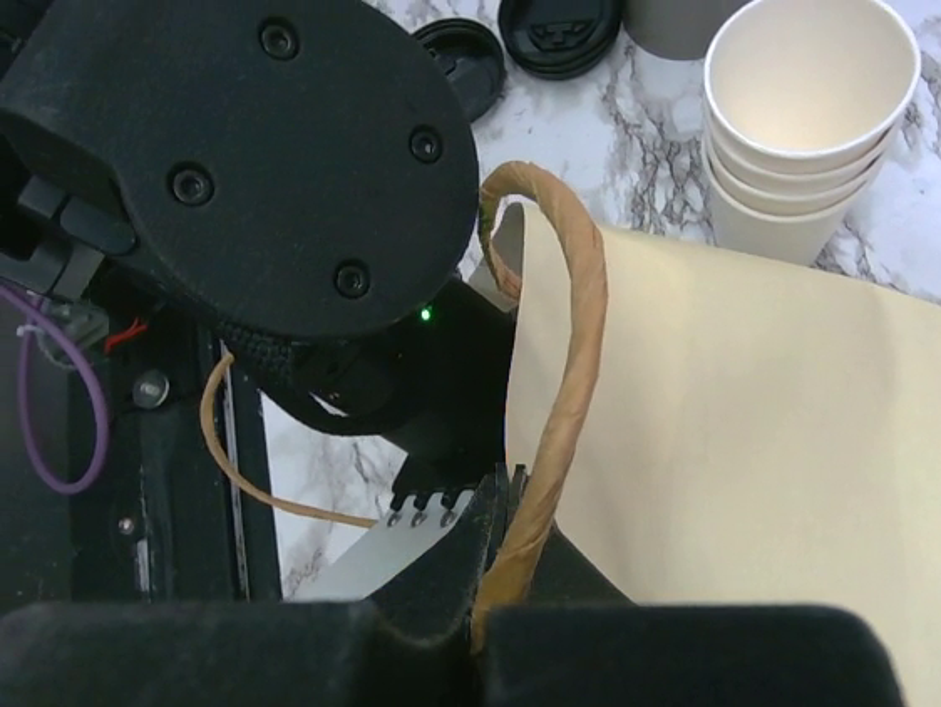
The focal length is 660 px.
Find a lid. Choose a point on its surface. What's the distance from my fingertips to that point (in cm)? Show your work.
Where the fingertips would meet: pixel (513, 492), depth ≈ 14.9 cm
Lid: pixel (556, 41), depth ≈ 48.3 cm
Forward = object depth − fingertip depth = 48.3 − 14.9 = 33.4 cm
Right of the fingertips ≈ 1.8 cm
Down from the fingertips ≈ -28.9 cm
Straight-line distance = √(forward² + right² + down²) = √(33.4² + 1.8² + (-28.9)²) = 44.2 cm
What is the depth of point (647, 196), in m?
0.460
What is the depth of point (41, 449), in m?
0.500
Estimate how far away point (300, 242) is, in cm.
10.5
